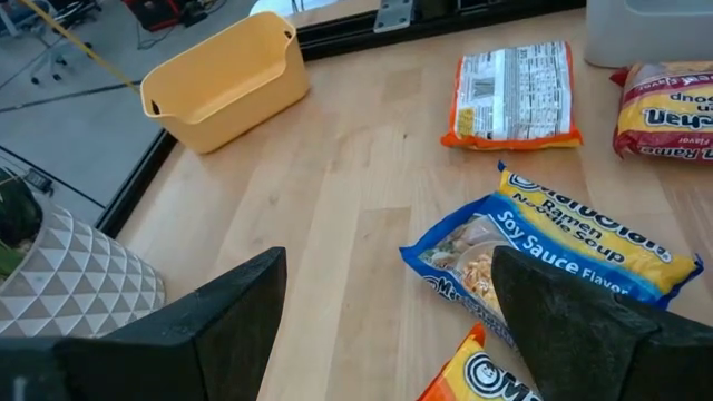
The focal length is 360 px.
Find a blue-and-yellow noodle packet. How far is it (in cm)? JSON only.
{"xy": [526, 217], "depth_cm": 22.0}
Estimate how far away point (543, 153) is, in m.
0.311
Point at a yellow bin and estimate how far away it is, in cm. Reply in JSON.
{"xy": [234, 79], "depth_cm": 52.3}
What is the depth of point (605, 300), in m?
0.069
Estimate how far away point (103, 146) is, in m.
2.380
